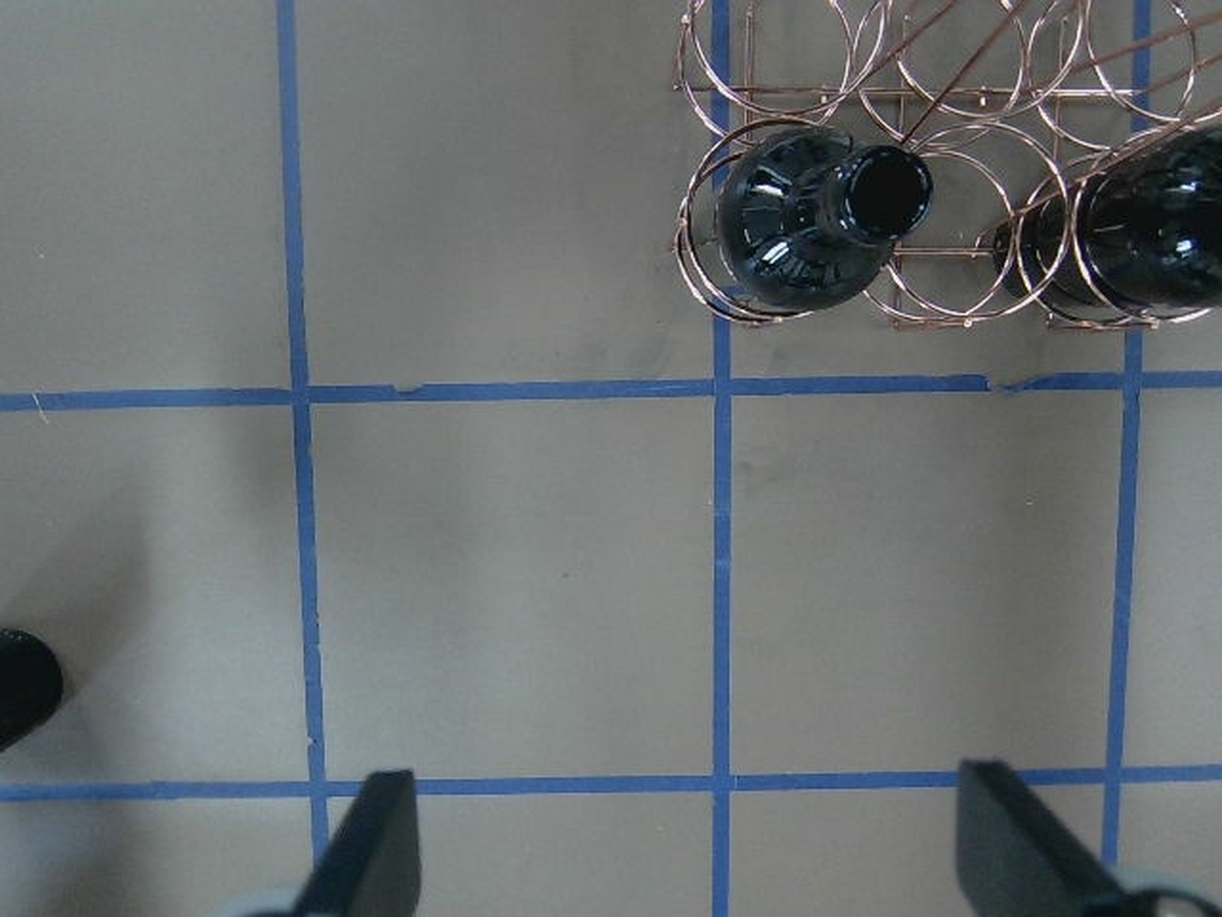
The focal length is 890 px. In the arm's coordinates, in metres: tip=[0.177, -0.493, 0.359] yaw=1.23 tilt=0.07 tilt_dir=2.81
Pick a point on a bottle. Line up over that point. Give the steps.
Bottle: pixel (799, 172)
Going straight down, the gripper lands at: (638, 533)
Gap right in the picture ~ 0.058 m
Gap up in the picture ~ 0.156 m
Picture right, in the arm's axes = (cos(yaw), sin(yaw)) = (cos(1.23), sin(1.23)) = (0.334, 0.942)
Picture up, in the arm's axes = (-sin(yaw), cos(yaw)) = (-0.942, 0.334)
Move = gap right * picture right + gap up * picture up = 0.058 * (0.334, 0.942) + 0.156 * (-0.942, 0.334) = (-0.128, 0.107) m
Goal = tip + move = (0.177, -0.493) + (-0.128, 0.107) = (0.049, -0.386) m
Length of the move = sqrt((-0.128)**2 + 0.107**2) = 0.167 m
Already lined up (within 0.02 m)? 0.167 >= 0.02, so no
